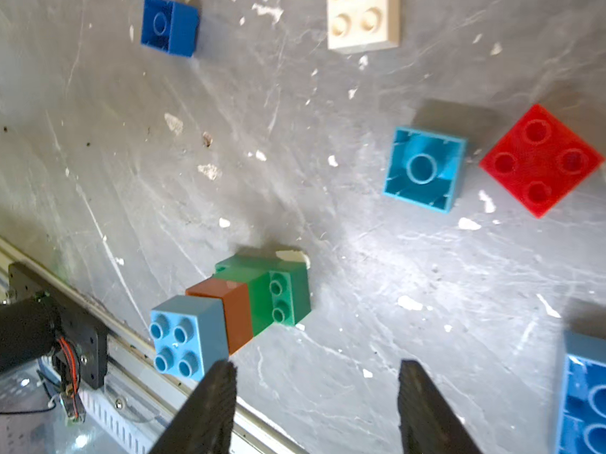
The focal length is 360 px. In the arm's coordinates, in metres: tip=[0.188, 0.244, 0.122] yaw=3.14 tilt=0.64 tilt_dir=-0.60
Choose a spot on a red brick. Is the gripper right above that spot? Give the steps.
Red brick: at (541, 161)
Spot straight below the gripper: (425, 253)
Error right in the image ~ 0.049 m
Error up in the image ~ 0.049 m
Image right, in the arm's axes = (cos(yaw), sin(yaw)) = (cos(3.14), sin(3.14)) = (-1.000, 0.002)
Image up, in the arm's axes = (-sin(yaw), cos(yaw)) = (-0.002, -1.000)
Move = error right * image right + error up * image up = 0.049 * (-1.000, 0.002) + 0.049 * (-0.002, -1.000) = (-0.049, -0.049) m
New position = tip + move = (0.188, 0.244) + (-0.049, -0.049) = (0.139, 0.195) m
Distance to move = sqrt((-0.049)**2 + (-0.049)**2) = 0.069 m
Lined up (within 0.02 m)? 0.069 >= 0.02, so no
